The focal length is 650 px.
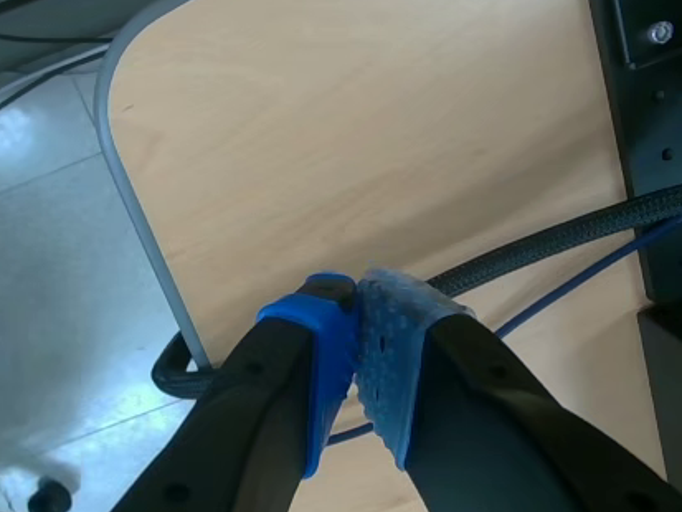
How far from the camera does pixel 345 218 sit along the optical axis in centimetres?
33.2

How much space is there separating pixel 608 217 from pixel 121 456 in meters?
1.01

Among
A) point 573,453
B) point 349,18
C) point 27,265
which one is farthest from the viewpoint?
point 27,265

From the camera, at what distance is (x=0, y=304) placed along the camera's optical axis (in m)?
1.00

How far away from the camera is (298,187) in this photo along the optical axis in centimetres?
32.4

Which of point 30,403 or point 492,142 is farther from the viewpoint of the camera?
point 30,403

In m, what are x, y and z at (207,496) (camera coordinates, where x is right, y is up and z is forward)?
(-0.014, -0.025, 0.066)

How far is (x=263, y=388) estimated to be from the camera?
86 millimetres

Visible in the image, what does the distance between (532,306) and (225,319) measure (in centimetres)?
16.4

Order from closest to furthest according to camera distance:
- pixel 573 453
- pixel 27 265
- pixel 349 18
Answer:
pixel 573 453, pixel 349 18, pixel 27 265

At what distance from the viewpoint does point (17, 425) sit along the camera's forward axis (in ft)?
3.47

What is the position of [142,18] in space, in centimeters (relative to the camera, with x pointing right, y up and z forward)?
(-9.1, 10.9, 29.5)

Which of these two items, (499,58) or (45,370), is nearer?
(499,58)

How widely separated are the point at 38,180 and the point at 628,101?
863mm

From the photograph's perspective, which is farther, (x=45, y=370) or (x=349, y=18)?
(x=45, y=370)

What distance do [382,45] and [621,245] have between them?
6.48 inches

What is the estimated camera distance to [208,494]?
6.6 cm

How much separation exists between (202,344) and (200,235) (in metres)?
0.06

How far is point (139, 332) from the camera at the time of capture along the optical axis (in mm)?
1038

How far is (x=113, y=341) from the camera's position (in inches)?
40.79

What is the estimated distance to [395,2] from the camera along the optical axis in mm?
306

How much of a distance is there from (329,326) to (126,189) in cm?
23.4

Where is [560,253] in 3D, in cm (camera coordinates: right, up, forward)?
(10.5, 0.1, 31.9)
